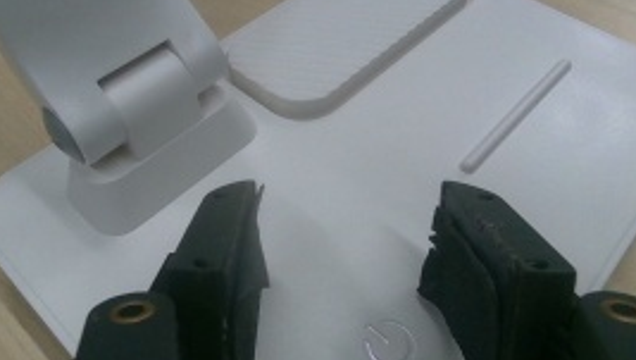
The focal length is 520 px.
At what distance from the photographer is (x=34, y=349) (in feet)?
0.38

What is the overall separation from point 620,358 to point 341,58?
109 millimetres

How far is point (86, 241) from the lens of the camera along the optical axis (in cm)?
11.4

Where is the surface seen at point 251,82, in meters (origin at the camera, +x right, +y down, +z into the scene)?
(-0.018, -0.027, 0.142)

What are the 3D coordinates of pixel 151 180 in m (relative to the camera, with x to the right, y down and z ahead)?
(-0.038, 0.000, 0.116)

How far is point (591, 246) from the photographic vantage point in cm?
11.7

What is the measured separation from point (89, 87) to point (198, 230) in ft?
0.14

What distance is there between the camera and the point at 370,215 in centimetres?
12.0

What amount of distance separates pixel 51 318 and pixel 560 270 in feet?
0.31

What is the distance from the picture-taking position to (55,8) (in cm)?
9.5

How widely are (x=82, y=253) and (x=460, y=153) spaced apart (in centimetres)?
9.3

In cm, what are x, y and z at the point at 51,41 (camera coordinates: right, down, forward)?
(-5.0, -2.6, 9.6)

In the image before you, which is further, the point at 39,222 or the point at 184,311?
the point at 39,222

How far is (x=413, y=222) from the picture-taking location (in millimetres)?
119

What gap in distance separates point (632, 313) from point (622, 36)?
15.9 cm

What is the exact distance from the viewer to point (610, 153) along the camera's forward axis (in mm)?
134

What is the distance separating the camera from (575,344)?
63 mm

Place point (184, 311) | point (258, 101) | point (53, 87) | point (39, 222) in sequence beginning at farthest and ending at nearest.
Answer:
point (258, 101)
point (39, 222)
point (53, 87)
point (184, 311)

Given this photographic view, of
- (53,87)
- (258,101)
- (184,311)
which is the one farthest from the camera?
(258,101)

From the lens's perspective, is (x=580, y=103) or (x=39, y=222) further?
(x=580, y=103)

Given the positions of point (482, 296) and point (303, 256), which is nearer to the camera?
point (482, 296)

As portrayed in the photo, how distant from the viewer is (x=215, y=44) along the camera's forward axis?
11.5 centimetres

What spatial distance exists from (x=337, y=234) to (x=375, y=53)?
0.06 meters
